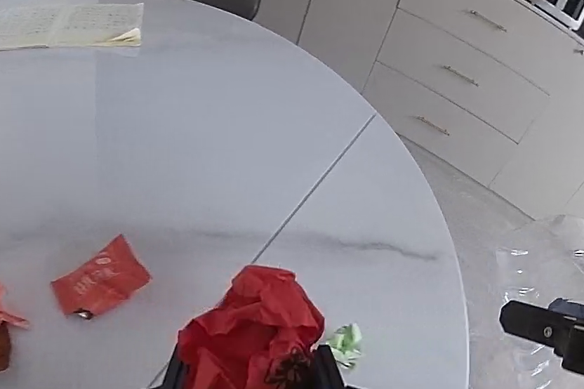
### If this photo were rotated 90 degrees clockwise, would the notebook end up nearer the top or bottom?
top

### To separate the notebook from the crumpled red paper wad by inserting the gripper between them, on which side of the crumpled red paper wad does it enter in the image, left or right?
left

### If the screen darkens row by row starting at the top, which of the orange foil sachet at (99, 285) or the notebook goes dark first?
the notebook

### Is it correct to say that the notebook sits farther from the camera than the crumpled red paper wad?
yes

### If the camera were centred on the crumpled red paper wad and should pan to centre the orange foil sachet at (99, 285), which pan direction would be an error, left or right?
right

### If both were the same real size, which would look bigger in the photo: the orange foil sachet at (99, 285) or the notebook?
the orange foil sachet

